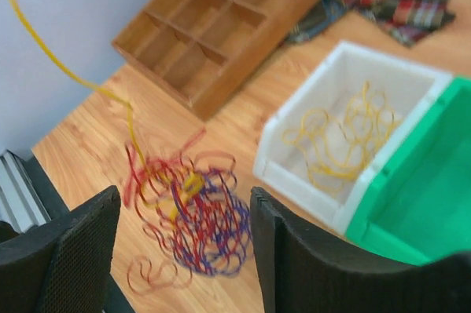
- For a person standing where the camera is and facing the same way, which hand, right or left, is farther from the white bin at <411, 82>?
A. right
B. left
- B
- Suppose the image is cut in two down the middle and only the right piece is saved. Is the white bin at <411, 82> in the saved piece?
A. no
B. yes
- B
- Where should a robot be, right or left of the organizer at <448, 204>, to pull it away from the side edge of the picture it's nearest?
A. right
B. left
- B
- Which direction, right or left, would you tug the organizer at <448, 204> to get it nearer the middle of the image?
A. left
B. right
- A
